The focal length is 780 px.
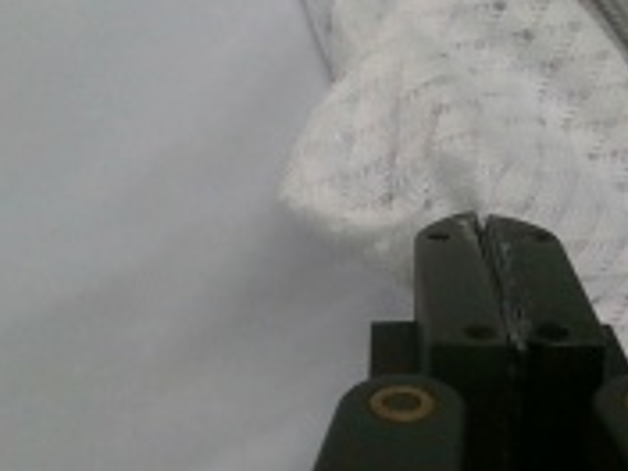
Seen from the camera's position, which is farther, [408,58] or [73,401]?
[408,58]

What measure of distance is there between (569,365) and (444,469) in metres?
0.023

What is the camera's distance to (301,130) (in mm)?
135

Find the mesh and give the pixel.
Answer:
[394,165]

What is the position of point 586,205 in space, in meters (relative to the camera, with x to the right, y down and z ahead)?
(0.054, -0.006, 0.148)

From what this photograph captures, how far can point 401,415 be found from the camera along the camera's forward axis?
0.071 m

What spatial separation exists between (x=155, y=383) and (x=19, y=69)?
0.056 m

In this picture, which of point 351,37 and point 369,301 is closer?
point 369,301

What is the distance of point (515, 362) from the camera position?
3.20 inches

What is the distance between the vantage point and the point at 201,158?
5.25 inches

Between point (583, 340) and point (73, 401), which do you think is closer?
point (583, 340)

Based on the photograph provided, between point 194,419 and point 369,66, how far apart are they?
68 mm

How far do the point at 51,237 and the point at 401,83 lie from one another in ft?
0.210

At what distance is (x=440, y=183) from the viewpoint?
134mm

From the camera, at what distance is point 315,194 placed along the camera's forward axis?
125 mm

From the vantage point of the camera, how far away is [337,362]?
0.123 metres

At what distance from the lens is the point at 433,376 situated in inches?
3.19

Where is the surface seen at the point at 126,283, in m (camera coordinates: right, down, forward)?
(-0.028, 0.008, 0.122)
